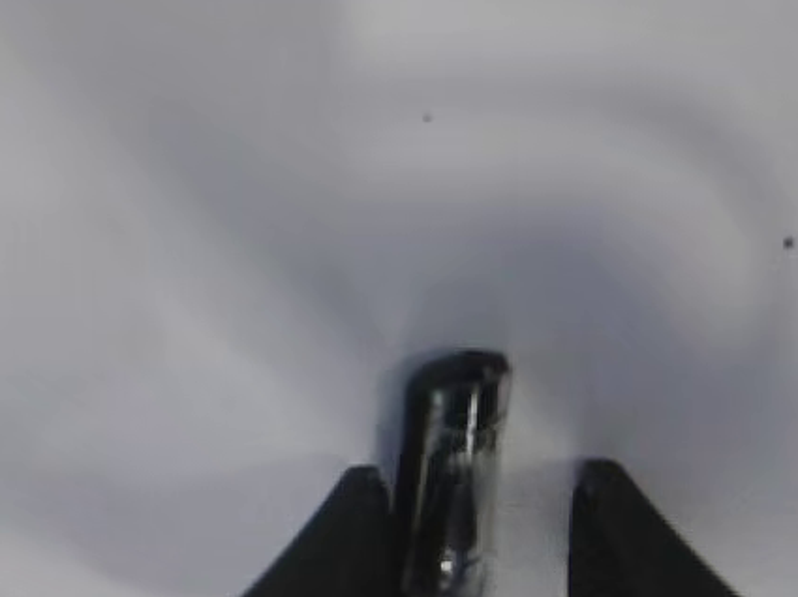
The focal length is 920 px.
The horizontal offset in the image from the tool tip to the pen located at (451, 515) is 0.3 centimetres to the left.
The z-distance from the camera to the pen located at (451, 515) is 11.1 centimetres.
